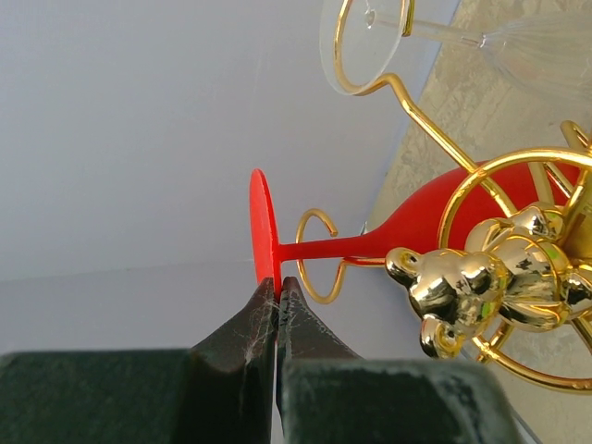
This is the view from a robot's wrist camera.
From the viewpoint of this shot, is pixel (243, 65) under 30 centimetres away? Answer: nope
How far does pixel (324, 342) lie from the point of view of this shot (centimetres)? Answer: 8.2
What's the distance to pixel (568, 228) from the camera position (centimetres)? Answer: 9.4
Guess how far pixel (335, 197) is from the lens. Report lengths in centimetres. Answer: 59.5
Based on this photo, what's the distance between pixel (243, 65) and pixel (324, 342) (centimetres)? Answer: 40.4
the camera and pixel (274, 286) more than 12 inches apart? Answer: nope
